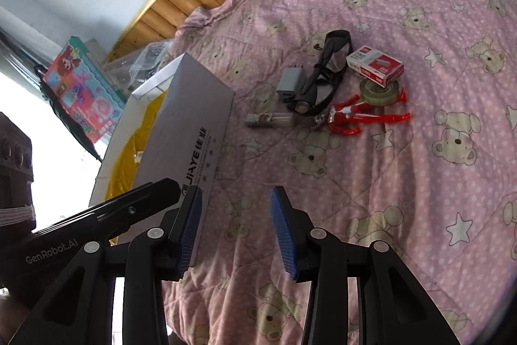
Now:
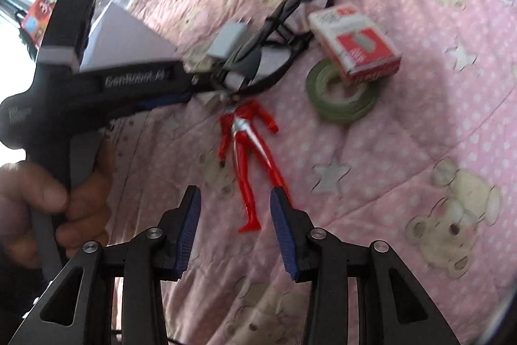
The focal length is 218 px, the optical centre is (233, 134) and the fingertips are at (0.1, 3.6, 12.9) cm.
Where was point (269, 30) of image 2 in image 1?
[318, 72]
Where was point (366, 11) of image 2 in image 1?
[375, 47]
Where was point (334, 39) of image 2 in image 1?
[367, 66]
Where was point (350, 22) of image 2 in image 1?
[372, 55]
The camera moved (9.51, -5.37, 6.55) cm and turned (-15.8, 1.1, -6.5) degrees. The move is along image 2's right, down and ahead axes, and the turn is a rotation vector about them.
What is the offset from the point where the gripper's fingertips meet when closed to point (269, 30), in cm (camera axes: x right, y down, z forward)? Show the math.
In image 1: (318, 72)
Lens distortion: too large to triangulate
Depth by eye ≈ 15.4 cm
Right of the camera ≈ 2.8 cm
Down from the camera ≈ -8.1 cm
Offset = (right, down, depth) - fingertips = (2.8, -8.1, 15.4) - (0.1, 3.6, 12.9) = (2.7, -11.7, 2.5) cm
Would closing now pinch that exact spot? no
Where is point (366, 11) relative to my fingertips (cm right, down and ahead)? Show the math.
In image 1: (375, 47)
Lens distortion: too large to triangulate
Depth by eye ≈ 13.0 cm
Right of the camera ≈ 10.8 cm
Down from the camera ≈ -10.0 cm
Offset = (right, down, depth) - fingertips = (10.8, -10.0, 13.0) - (0.1, 3.6, 12.9) = (10.7, -13.6, 0.1) cm
Would closing now pinch that exact spot? no
